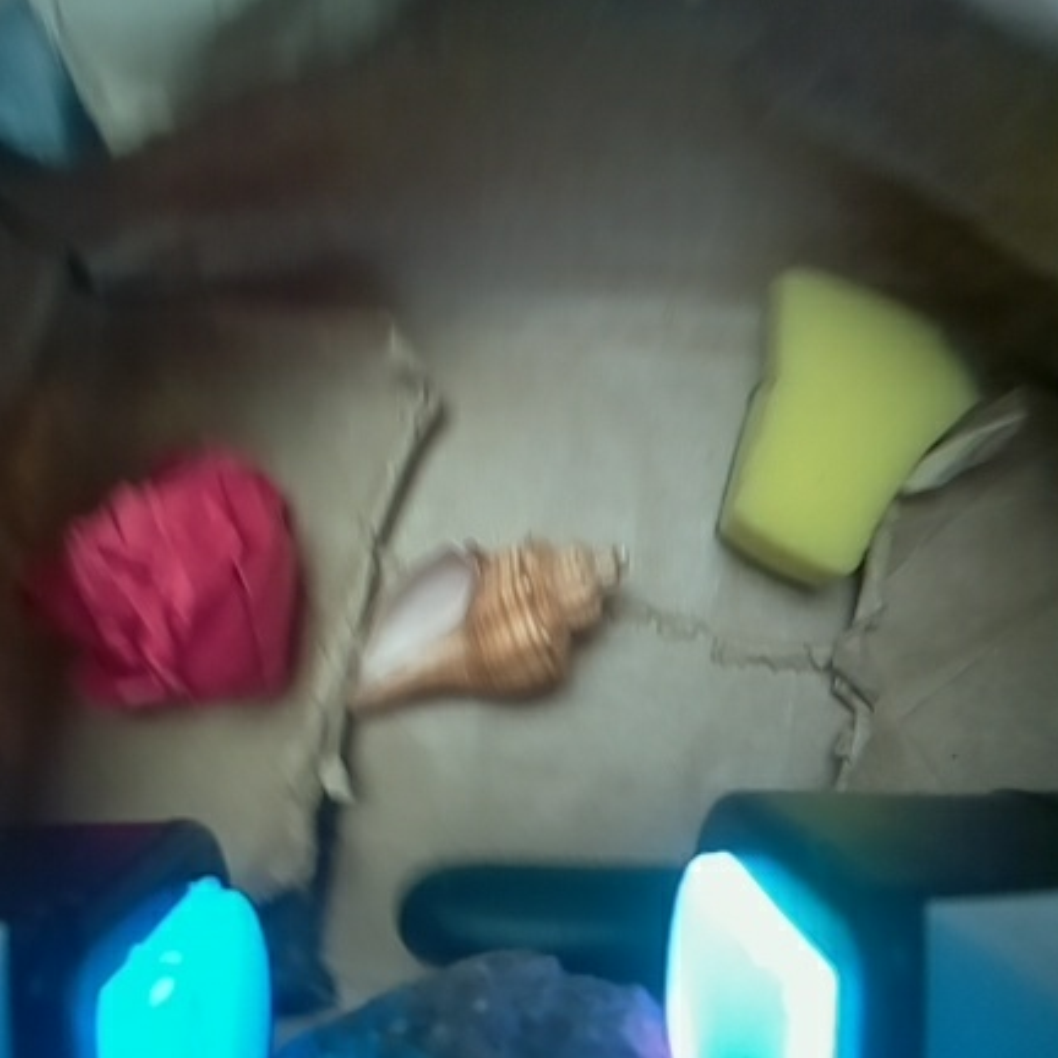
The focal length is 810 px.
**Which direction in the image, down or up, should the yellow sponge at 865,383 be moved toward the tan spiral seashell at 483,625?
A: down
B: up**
A: down

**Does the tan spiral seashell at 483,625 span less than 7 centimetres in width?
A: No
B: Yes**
B: Yes

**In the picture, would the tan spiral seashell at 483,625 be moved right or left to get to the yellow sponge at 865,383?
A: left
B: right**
B: right

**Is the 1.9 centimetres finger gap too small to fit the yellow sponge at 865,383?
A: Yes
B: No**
A: Yes

